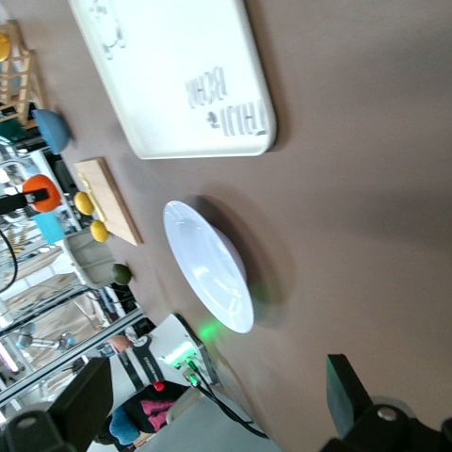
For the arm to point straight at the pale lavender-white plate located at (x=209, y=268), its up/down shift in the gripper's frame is 58mm down.
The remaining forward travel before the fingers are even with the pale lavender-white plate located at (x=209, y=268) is 430mm.
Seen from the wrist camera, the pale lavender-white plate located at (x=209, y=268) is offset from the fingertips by 42mm left.
